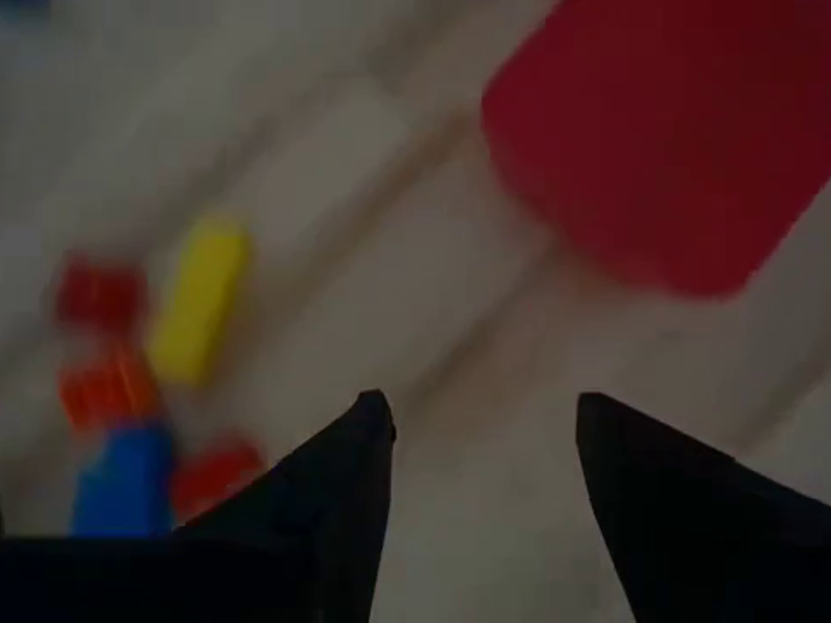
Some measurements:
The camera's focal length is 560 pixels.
Of the left or right border of the picture, which does the yellow block at column 196, row 300 sit away from? -> right
To tap the blue block at column 125, row 476 on the edge nearest to the gripper, which edge should the gripper aim for, left or right as seen by the camera? -> right
